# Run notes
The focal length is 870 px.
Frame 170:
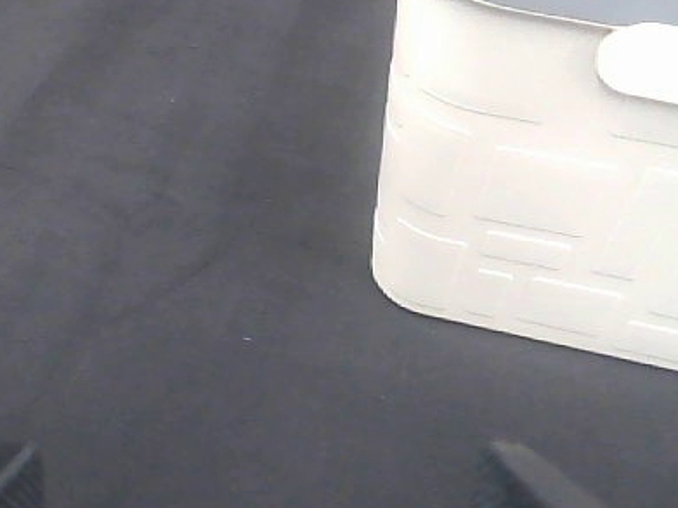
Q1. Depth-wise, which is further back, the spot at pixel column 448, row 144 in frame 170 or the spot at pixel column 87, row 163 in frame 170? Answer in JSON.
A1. {"answer": "spot at pixel column 87, row 163 in frame 170"}

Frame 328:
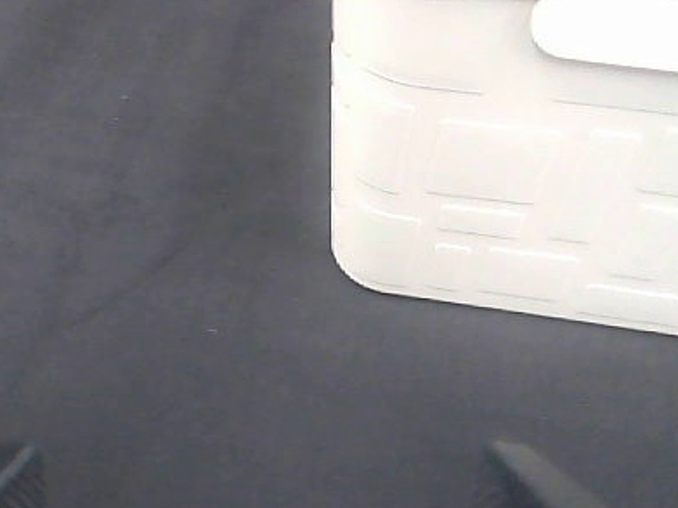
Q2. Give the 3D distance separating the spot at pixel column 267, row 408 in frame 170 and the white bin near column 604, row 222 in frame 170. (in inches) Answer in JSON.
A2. {"answer_in": 6.7}

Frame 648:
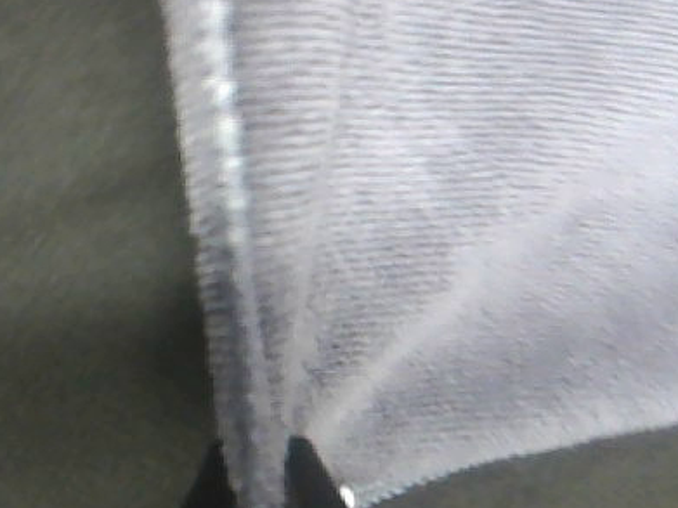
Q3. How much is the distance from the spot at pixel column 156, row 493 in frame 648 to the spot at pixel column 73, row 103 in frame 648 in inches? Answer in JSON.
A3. {"answer_in": 2.4}

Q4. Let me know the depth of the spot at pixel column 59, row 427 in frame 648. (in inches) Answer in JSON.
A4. {"answer_in": 4.9}

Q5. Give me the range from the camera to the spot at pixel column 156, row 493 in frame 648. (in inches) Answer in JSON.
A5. {"answer_in": 5.2}

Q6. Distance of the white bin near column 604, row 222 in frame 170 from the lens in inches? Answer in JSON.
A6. {"answer_in": 14.9}

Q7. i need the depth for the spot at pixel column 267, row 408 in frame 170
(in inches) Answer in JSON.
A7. {"answer_in": 15.9}

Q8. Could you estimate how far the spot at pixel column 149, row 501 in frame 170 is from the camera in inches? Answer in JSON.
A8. {"answer_in": 14.4}

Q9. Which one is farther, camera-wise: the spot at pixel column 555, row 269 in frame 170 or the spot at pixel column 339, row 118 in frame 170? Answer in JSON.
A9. {"answer": "spot at pixel column 339, row 118 in frame 170"}

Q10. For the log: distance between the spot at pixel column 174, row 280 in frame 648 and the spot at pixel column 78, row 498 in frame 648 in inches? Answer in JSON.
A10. {"answer_in": 1.4}

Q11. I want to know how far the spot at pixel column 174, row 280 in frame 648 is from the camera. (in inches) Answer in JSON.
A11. {"answer_in": 5.1}

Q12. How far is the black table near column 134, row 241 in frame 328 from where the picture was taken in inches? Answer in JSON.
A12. {"answer_in": 18.1}

